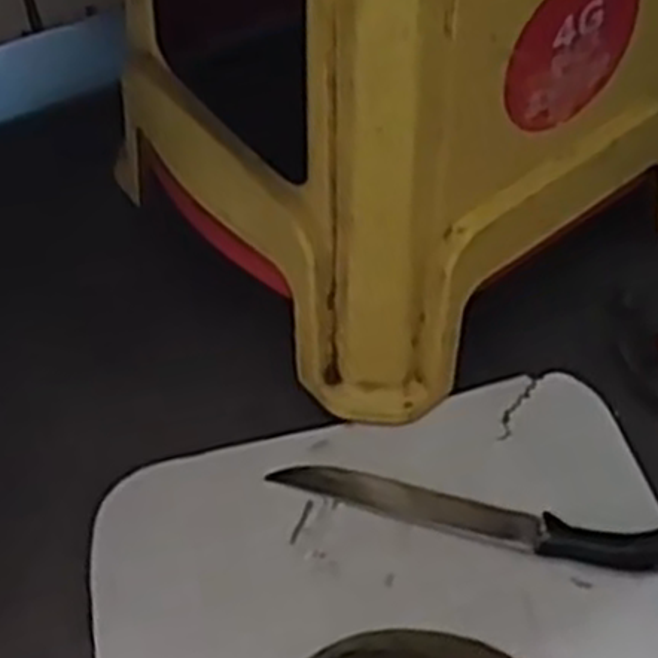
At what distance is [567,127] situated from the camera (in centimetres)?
71.1

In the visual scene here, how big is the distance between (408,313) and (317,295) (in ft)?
0.206

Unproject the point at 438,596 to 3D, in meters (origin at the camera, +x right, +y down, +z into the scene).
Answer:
(0.072, 0.172, 0.748)

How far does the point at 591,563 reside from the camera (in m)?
0.747

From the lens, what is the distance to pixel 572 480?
78.6cm

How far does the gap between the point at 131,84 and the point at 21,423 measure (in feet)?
0.929

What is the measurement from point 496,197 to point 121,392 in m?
0.372

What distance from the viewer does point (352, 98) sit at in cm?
61.4

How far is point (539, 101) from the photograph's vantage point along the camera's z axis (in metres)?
0.677

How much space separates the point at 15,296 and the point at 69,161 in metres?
0.130

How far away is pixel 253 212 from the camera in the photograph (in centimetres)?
73.1

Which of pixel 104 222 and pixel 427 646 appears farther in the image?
pixel 104 222

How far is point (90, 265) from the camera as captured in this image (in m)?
0.962

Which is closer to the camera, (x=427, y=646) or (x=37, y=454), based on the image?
(x=427, y=646)

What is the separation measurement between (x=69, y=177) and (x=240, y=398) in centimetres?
25.2

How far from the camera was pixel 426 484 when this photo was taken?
2.565ft

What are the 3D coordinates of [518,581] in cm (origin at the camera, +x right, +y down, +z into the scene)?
(12.5, 16.3, 74.6)

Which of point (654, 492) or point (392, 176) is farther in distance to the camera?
point (654, 492)

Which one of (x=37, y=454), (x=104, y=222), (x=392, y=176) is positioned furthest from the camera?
(x=104, y=222)

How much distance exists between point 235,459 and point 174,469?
4.2 centimetres

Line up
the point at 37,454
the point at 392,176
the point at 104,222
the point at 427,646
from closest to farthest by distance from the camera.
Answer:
the point at 392,176, the point at 427,646, the point at 37,454, the point at 104,222

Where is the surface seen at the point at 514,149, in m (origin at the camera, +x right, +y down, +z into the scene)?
(0.117, -0.113, 0.691)

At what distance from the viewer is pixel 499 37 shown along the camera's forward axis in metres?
0.618
